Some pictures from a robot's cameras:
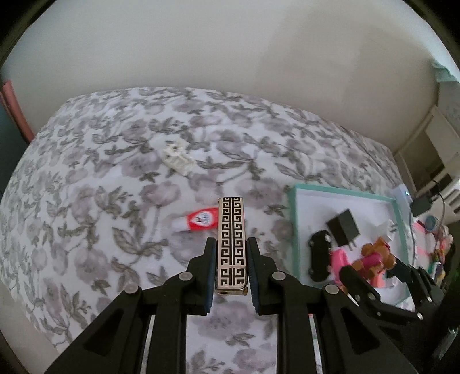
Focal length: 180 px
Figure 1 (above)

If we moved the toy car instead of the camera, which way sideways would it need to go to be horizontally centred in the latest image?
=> Left
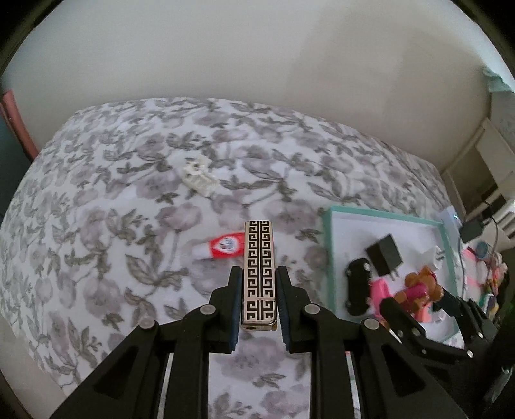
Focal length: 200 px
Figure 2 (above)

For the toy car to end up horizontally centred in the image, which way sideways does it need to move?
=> Left
